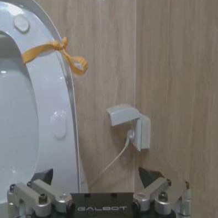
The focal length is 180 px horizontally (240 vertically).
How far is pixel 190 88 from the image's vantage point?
0.492m

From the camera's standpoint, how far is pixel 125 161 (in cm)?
77.2

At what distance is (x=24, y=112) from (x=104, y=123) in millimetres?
377

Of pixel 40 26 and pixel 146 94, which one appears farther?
pixel 146 94

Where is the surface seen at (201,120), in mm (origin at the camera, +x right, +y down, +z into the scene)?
(221, 22, 455)

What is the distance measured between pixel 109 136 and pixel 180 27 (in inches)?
15.94

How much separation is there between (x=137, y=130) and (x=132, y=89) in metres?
0.153

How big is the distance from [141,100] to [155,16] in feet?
0.805

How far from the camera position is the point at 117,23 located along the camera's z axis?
0.780 metres

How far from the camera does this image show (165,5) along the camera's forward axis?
604mm

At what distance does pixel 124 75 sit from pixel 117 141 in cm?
21.5

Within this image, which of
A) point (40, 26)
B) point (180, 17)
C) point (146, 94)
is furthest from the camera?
point (146, 94)

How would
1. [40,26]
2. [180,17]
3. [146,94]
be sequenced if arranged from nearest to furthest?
[40,26], [180,17], [146,94]

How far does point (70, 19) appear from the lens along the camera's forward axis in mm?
736

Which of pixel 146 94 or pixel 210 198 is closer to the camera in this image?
pixel 210 198

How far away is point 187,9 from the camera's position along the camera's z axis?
1.655ft

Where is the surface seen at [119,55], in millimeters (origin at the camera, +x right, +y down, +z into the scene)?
(42, -172, 781)

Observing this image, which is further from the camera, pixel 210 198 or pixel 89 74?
pixel 89 74

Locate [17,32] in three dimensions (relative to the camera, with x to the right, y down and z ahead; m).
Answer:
(-0.217, -0.136, 0.405)

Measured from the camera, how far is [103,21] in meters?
0.767

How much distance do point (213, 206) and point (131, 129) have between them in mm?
374

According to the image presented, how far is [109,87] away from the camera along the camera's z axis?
770 millimetres

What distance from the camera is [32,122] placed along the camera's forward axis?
450 millimetres
